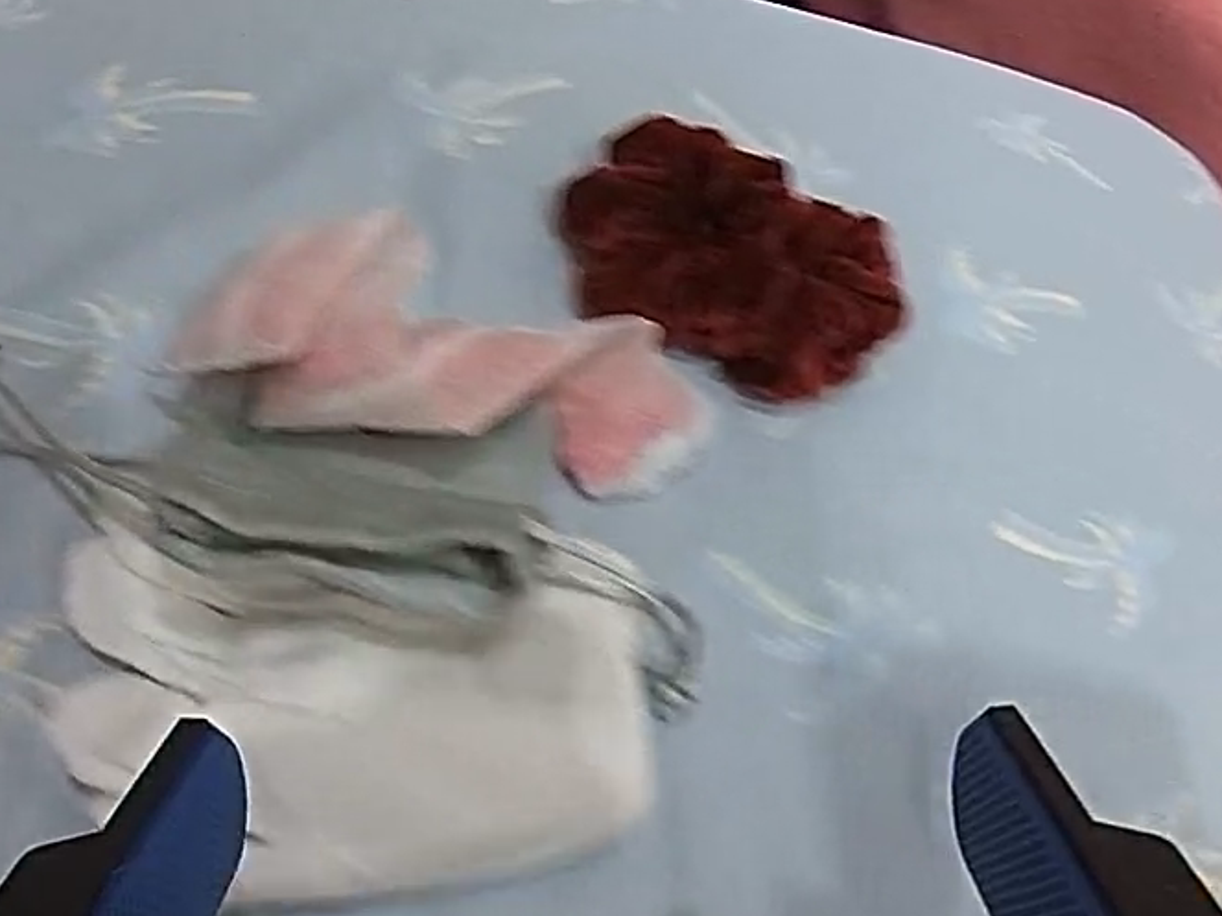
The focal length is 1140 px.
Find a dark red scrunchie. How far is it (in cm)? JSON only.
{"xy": [684, 231], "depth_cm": 27.2}
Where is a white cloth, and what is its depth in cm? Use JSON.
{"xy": [397, 771], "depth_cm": 18.3}
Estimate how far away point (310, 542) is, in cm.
19.9
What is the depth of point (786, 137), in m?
0.340
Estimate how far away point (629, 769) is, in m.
0.193
